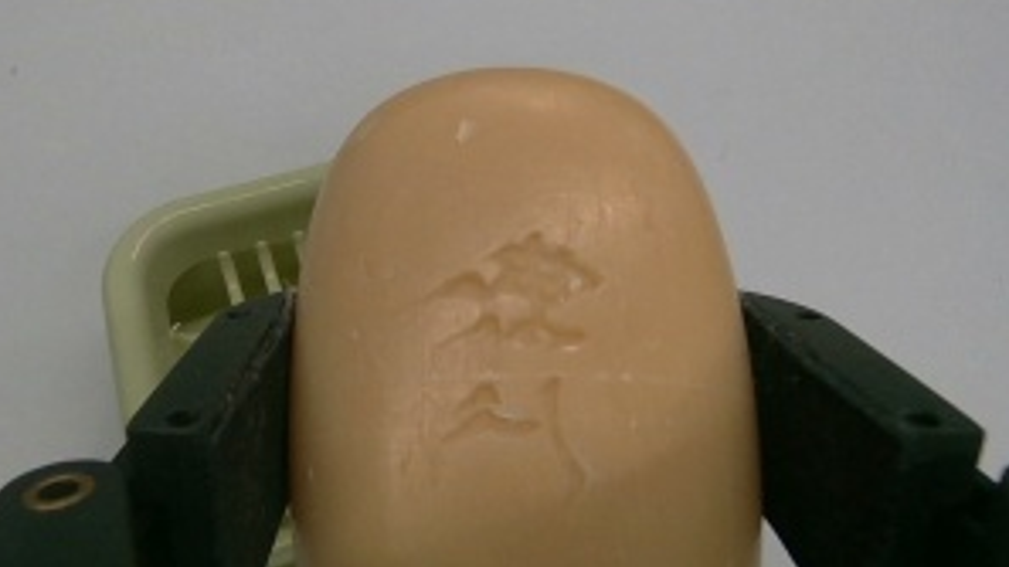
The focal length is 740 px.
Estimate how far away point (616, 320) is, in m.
0.076
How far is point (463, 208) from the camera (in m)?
0.080
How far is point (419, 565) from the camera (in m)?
0.070
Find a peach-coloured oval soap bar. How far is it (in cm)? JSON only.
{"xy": [528, 470], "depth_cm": 7.0}
